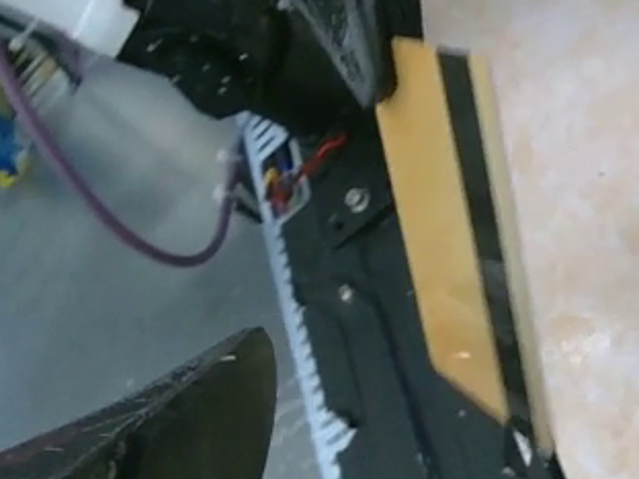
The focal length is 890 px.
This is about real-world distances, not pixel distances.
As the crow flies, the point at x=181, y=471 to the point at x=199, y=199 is 55 centimeters.
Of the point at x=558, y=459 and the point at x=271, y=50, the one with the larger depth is the point at x=271, y=50.
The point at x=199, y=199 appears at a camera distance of 65 centimeters.
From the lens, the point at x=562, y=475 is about 38 centimeters away.
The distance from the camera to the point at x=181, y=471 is 11 centimeters.
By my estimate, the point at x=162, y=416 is 11 centimeters from the camera.
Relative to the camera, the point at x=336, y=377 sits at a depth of 49 centimeters.
